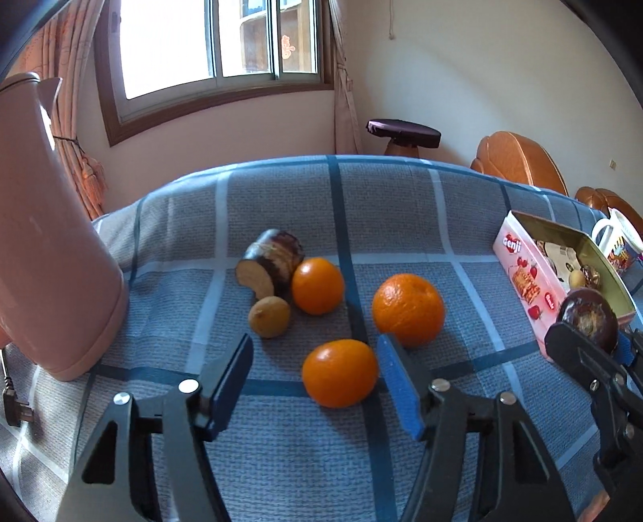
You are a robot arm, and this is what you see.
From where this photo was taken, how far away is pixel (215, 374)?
0.076 m

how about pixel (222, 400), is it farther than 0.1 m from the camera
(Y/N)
N

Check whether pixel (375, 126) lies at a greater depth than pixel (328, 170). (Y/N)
Y

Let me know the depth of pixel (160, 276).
0.191 m

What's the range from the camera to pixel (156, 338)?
0.144 m

